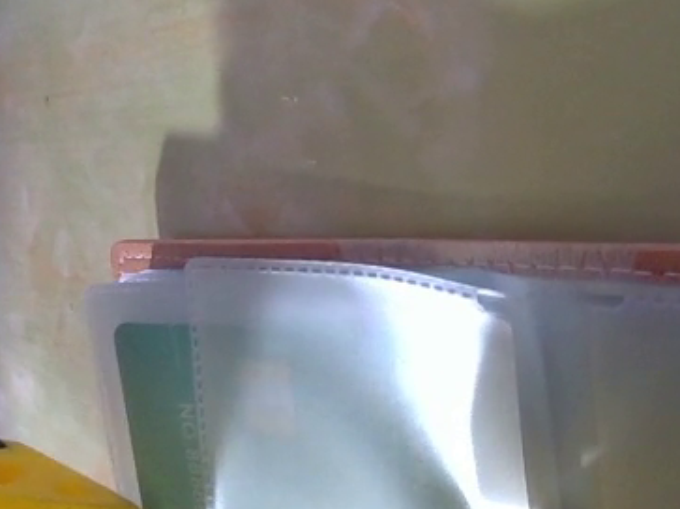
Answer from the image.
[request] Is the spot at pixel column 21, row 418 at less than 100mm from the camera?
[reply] no
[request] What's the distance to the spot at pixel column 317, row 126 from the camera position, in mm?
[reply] ~106mm
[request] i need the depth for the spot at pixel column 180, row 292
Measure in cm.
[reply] ~11.8cm
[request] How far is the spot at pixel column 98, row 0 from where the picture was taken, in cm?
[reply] ~14.4cm
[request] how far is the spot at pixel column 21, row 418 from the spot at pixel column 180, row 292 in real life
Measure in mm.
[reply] ~119mm
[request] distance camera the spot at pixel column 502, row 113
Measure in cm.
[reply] ~8.4cm
